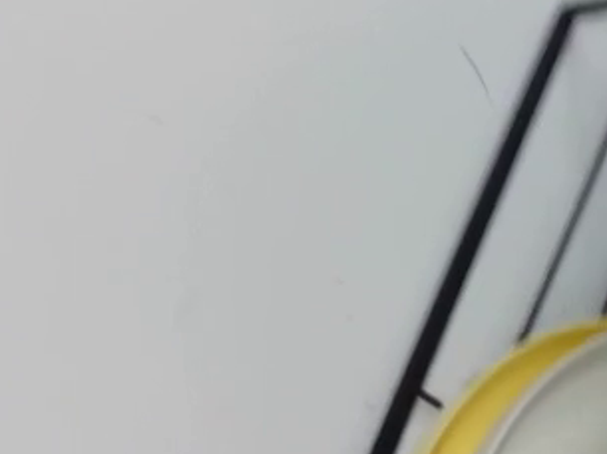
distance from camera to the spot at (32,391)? Roughly 17in from the viewpoint.
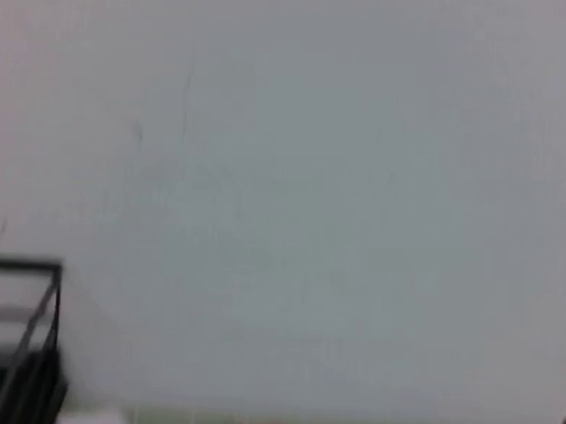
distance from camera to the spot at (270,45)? Roughly 26in from the viewpoint.
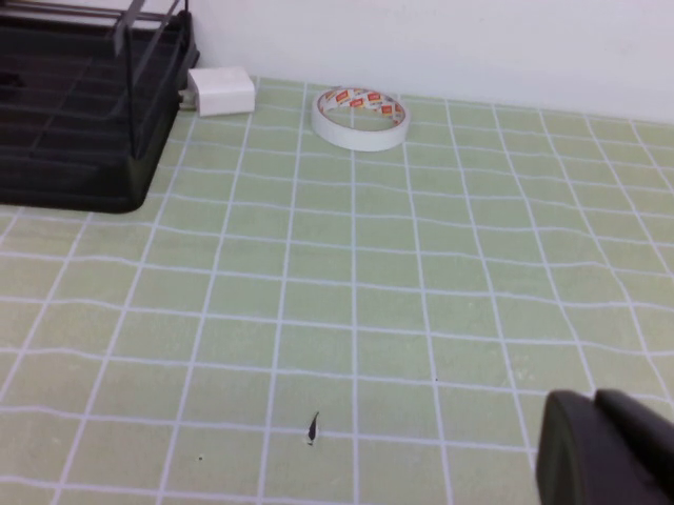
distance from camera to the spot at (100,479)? Roughly 13in from the viewpoint.
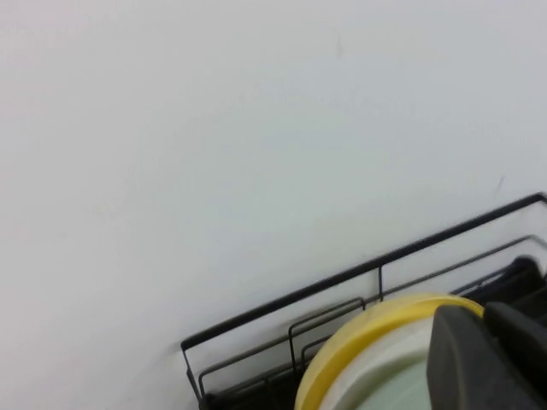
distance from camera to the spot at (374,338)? Roughly 15in from the viewpoint.
